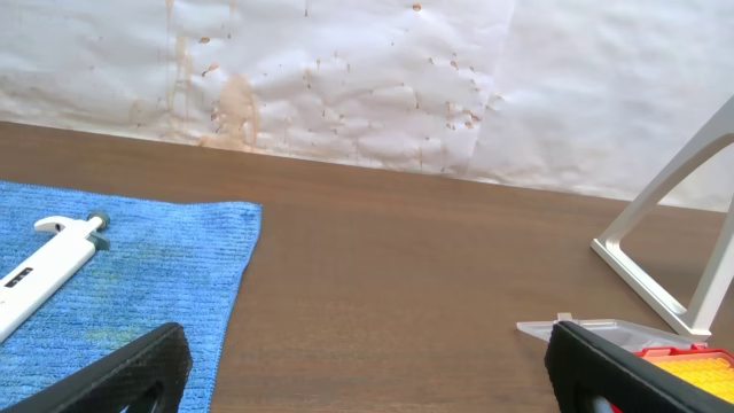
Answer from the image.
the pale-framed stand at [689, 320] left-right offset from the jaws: 324 millimetres to the right
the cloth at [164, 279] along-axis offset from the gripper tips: 177 millimetres
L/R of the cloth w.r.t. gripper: left
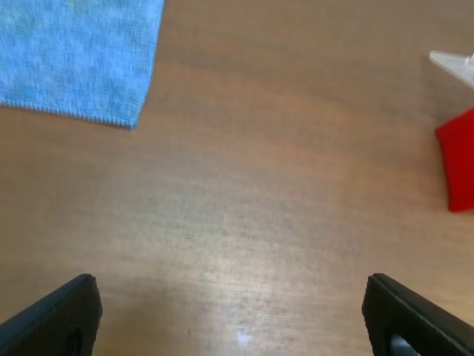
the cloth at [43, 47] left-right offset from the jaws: 146 millimetres to the left
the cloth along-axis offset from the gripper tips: 183 millimetres
